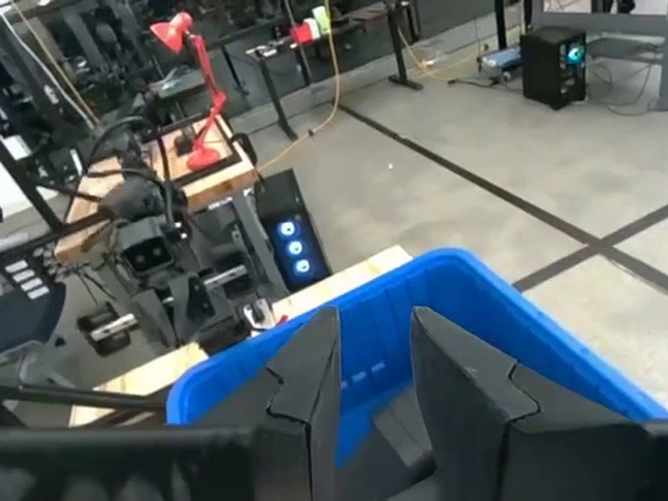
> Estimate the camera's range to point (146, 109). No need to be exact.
That's 2.7 metres.
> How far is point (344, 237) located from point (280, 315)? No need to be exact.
Somewhere around 1.9 metres.
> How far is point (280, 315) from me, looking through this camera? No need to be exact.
It's 1.0 metres away.
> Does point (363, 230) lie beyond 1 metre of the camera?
Yes
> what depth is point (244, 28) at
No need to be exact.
Maybe 4.5 metres.
